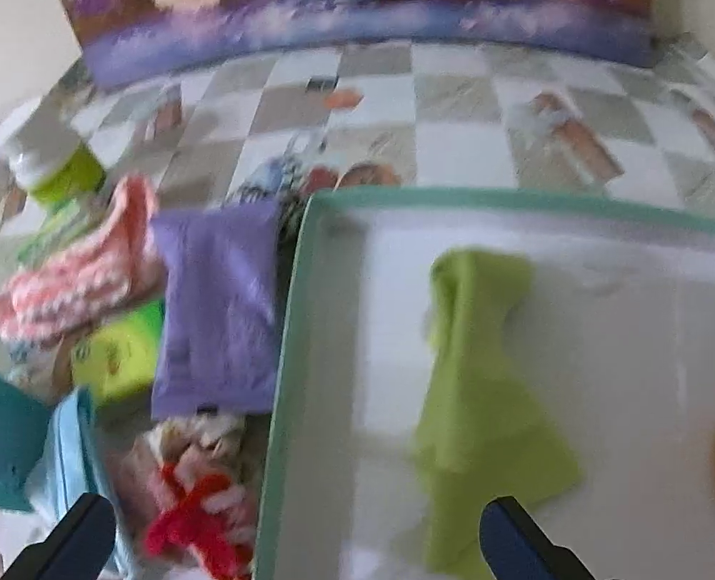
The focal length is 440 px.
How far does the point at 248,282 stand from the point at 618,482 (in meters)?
0.190

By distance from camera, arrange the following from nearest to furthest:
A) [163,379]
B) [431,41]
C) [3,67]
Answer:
[163,379] → [431,41] → [3,67]

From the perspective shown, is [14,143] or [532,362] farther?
[14,143]

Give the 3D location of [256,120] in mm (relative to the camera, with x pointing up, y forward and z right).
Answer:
(136, 322, -74)

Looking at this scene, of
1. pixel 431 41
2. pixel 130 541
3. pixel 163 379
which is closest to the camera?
pixel 130 541

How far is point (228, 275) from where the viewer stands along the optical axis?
19.0cm

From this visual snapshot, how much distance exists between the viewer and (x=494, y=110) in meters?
0.292

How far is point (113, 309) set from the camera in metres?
0.237

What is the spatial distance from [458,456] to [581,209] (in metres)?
0.149

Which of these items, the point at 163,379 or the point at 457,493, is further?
the point at 163,379

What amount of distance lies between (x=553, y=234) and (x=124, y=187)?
25.8cm

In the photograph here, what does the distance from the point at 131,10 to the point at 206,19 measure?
0.087 metres

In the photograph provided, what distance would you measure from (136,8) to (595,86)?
44.0cm

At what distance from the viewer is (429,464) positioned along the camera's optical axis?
0.520ft

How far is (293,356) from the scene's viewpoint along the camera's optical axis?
18.4 centimetres

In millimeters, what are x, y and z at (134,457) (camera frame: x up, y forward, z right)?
(-70, 161, -95)

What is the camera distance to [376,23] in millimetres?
363

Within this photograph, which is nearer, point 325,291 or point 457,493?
point 457,493

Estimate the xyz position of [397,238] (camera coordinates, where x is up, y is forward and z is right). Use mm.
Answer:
(28, 235, 22)

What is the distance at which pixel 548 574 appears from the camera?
0.068m

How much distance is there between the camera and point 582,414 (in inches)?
6.87

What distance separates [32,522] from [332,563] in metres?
0.178

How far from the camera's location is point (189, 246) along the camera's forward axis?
0.604 ft
